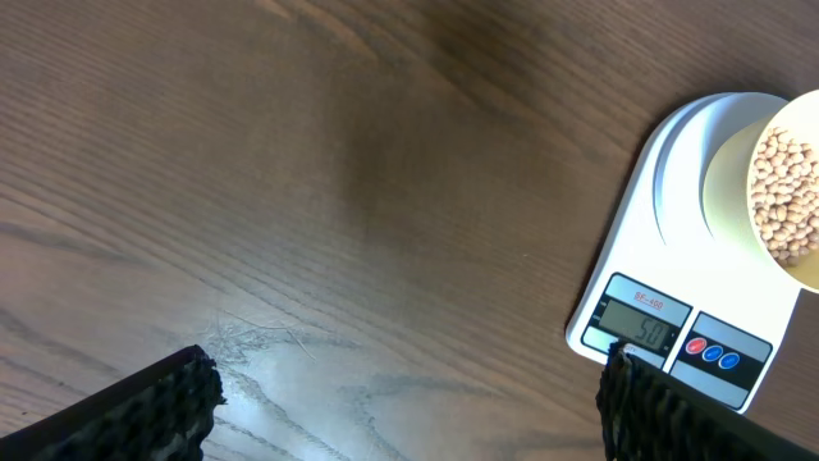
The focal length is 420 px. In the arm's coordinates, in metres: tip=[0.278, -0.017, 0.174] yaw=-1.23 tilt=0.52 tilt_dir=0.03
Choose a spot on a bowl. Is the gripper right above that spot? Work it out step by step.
Bowl: at (730, 174)
Spot straight below the gripper: (363, 293)
Gap right in the picture ≈ 0.211 m
Gap up in the picture ≈ 0.075 m
Picture right, in the arm's axes = (cos(yaw), sin(yaw)) = (cos(-1.23), sin(-1.23)) = (0.334, -0.942)
Picture up, in the arm's axes = (-sin(yaw), cos(yaw)) = (0.942, 0.334)
Move = gap right * picture right + gap up * picture up = 0.211 * (0.334, -0.942) + 0.075 * (0.942, 0.334) = (0.141, -0.174) m
Goal = tip + move = (0.278, -0.017) + (0.141, -0.174) = (0.419, -0.191) m
Length of the move = sqrt(0.141^2 + (-0.174)^2) = 0.224 m
Lined up (within 0.02 m)? 0.224 >= 0.02, so no
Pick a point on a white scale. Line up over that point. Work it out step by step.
White scale: at (698, 306)
Spot straight below the gripper: (363, 293)
Gap right in the picture ≈ 0.231 m
Gap up in the picture ≈ -0.010 m
Picture right, in the arm's axes = (cos(yaw), sin(yaw)) = (cos(-1.23), sin(-1.23)) = (0.334, -0.942)
Picture up, in the arm's axes = (-sin(yaw), cos(yaw)) = (0.942, 0.334)
Move = gap right * picture right + gap up * picture up = 0.231 * (0.334, -0.942) + (-0.010) * (0.942, 0.334) = (0.068, -0.221) m
Goal = tip + move = (0.278, -0.017) + (0.068, -0.221) = (0.346, -0.238) m
Length of the move = sqrt(0.068^2 + (-0.221)^2) = 0.231 m
Already lined up (within 0.02 m)? 0.231 >= 0.02, so no
